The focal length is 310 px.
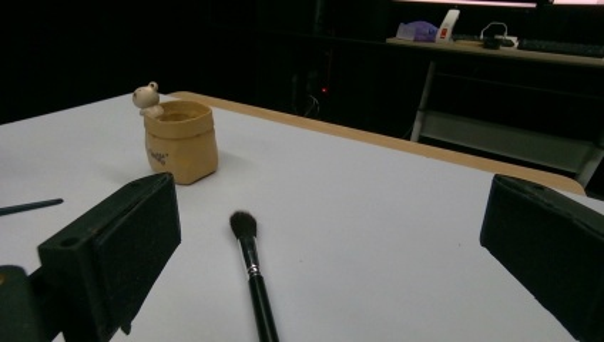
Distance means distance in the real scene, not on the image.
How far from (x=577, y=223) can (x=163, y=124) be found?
32.5 centimetres

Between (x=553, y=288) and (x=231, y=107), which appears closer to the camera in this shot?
(x=553, y=288)

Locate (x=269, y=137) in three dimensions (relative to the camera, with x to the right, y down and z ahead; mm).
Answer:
(-48, -51, 476)

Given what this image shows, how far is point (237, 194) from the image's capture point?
33.8 centimetres

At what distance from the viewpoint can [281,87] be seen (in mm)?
1615

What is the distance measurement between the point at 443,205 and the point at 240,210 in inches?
8.45

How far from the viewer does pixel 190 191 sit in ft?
1.113

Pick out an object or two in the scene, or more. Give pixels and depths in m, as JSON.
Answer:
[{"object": "black makeup brush", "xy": [254, 274], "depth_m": 0.225}, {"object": "tan bag-shaped cup", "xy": [178, 141], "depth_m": 0.325}]

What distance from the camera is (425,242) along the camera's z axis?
0.278m

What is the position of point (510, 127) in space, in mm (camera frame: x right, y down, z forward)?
(1003, -208, 1473)

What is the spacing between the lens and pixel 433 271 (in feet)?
0.813

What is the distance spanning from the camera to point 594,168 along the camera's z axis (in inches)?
50.87

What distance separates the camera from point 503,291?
0.762ft

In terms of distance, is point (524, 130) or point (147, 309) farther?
point (524, 130)

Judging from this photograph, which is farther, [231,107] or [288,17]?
[288,17]

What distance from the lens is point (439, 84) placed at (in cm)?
158.3

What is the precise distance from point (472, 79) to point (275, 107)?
0.975 m
